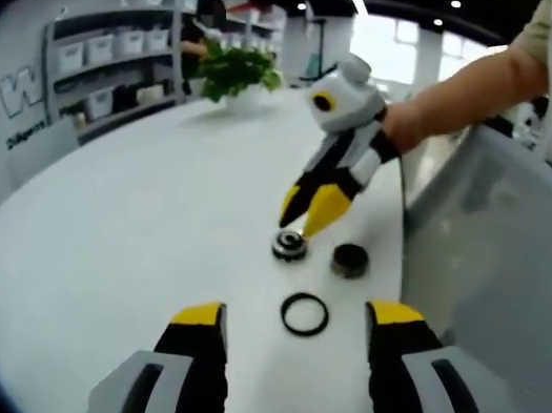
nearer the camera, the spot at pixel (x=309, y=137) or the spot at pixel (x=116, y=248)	The spot at pixel (x=116, y=248).
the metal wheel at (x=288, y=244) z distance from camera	24.7 cm.
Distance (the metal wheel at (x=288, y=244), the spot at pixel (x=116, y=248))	24.7 cm.
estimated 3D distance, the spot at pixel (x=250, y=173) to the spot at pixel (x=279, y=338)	31.3 cm.
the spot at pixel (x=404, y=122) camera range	21.7 cm.
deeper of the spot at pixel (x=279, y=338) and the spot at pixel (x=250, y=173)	The spot at pixel (x=250, y=173).
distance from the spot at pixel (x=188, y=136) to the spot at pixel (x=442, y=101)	66.5 cm.
